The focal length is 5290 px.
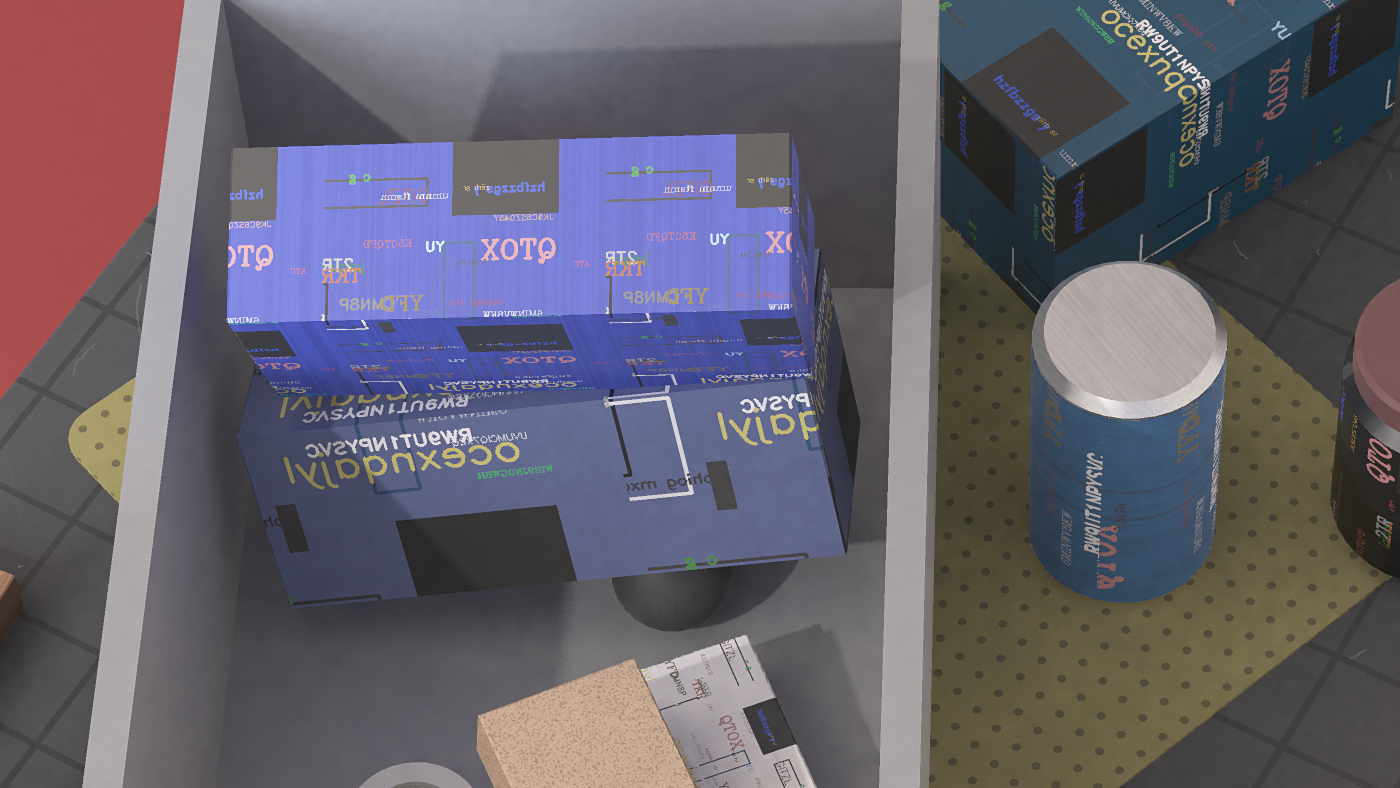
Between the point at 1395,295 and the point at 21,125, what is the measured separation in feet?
3.877

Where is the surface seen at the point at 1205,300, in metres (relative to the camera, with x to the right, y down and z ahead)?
(0.171, -0.032, 1.793)

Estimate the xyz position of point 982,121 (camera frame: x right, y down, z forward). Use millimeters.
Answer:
(101, -97, 1891)

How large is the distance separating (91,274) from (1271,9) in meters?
1.016

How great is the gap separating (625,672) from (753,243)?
16.7cm

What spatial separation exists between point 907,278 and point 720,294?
8.5 cm

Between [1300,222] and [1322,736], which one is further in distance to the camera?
[1300,222]

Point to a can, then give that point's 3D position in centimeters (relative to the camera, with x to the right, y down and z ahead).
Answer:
[1125, 430], at (14.3, 1.2, 177.7)

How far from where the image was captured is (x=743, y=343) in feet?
5.654

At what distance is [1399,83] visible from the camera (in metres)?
2.001

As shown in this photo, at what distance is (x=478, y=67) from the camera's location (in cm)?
185.4

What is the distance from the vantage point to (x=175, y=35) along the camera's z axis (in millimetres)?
2860

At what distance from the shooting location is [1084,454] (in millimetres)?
1796

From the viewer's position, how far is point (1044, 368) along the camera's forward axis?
1783 mm

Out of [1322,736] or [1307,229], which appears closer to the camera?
[1322,736]

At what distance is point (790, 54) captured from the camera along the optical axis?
1840mm

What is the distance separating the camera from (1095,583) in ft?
6.091
